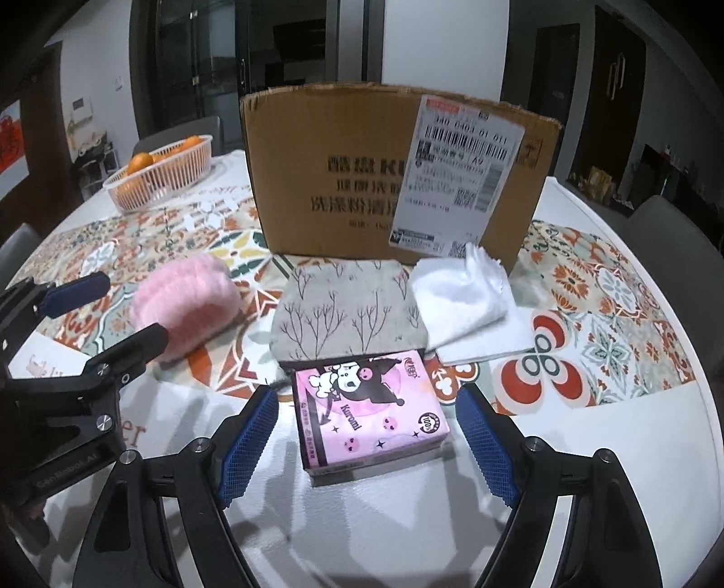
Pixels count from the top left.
Q: Is the grey branch-print cloth pouch at (351, 312) out past 10 cm from the camera? Write 1 for yes and 0 for no.
A: 1
Q: Depth reading at the open cardboard box at (389, 172)? Tell me briefly.
A: Roughly 17.8 cm.
Q: Of the pink Kuromi tissue pack at (369, 412) and the spot at pixel (273, 134), which lies nearer to the camera? Answer in a sentence.
A: It's the pink Kuromi tissue pack at (369, 412).
Q: Tell me the distance from the camera to the spot at pixel (318, 95). Tell me briefly.
A: Maybe 13.9 cm.
Q: Identify the one closer to the camera: the spot at pixel (412, 82) or the spot at pixel (202, 140). Answer in a sentence.
A: The spot at pixel (202, 140) is the nearer one.
